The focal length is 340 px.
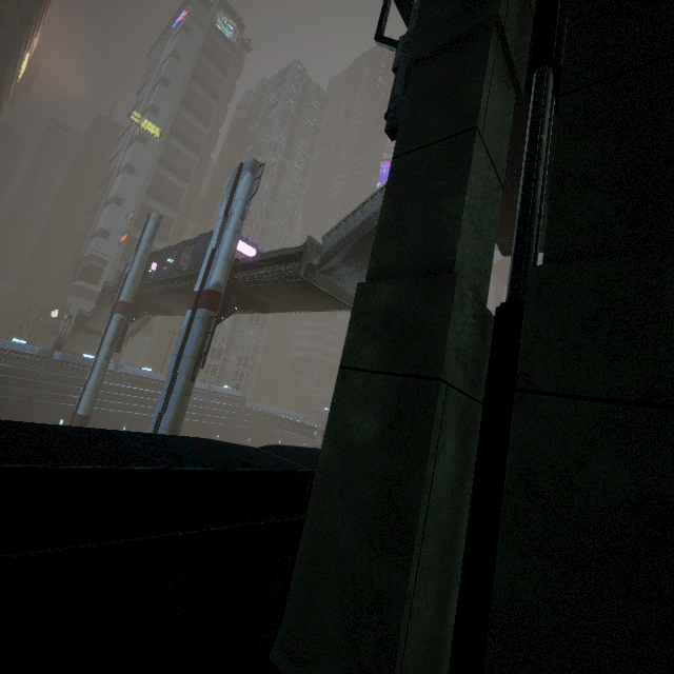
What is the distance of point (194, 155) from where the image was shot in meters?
61.1

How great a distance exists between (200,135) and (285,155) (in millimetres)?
19090

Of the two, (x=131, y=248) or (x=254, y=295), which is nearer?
(x=254, y=295)

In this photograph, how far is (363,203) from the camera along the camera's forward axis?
14.3m

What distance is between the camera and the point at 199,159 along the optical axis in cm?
6450

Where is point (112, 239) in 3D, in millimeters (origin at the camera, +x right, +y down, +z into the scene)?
(-36174, -15673, 54219)

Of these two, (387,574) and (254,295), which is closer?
(387,574)

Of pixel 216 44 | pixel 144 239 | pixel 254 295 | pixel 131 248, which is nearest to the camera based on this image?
pixel 254 295

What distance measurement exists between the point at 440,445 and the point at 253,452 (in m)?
2.21

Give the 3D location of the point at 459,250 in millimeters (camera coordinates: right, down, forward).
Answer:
(782, -554, 2148)

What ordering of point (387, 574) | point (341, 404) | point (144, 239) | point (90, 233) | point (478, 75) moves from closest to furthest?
point (387, 574) < point (341, 404) < point (478, 75) < point (144, 239) < point (90, 233)

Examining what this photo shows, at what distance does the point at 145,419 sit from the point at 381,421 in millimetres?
45990

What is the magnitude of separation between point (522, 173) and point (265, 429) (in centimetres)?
5560

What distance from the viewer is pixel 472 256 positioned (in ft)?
7.59

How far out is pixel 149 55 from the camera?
258 ft

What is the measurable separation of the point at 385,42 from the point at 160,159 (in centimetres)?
6634

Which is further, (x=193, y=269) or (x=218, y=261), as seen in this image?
(x=193, y=269)

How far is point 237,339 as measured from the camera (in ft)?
221

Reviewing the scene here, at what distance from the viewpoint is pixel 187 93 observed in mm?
59938

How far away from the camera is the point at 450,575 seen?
206 cm

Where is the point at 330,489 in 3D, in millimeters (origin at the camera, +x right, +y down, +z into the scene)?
(-43, 960, 2125)

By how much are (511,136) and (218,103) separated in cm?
7200

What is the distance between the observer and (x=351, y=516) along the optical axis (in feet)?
6.49
